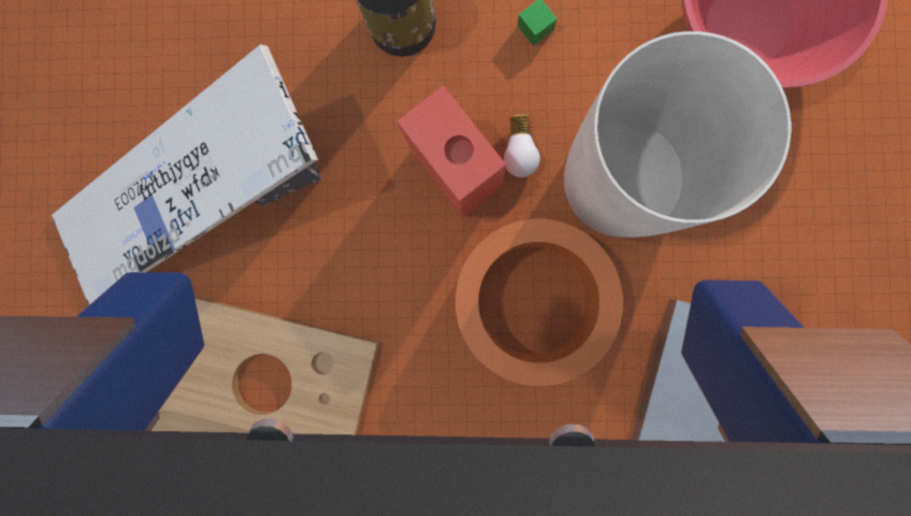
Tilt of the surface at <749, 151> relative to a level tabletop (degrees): 89 degrees
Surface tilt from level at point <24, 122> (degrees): 0 degrees
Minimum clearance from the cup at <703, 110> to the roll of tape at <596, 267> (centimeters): 1.0 cm
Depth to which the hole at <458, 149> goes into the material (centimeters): 1.0 cm
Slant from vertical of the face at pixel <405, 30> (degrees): 0 degrees
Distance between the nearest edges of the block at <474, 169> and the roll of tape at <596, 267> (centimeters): 2.4 cm
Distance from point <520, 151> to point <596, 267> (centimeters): 9.4 cm
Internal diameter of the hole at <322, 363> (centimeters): 1.6 cm
